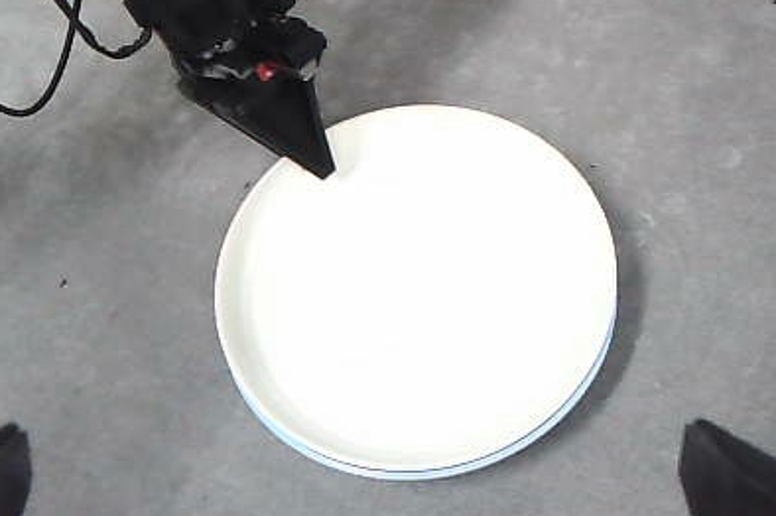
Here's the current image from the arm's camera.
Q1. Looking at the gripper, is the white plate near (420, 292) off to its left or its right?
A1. right

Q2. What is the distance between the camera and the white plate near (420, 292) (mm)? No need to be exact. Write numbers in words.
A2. four hundred seventy millimetres

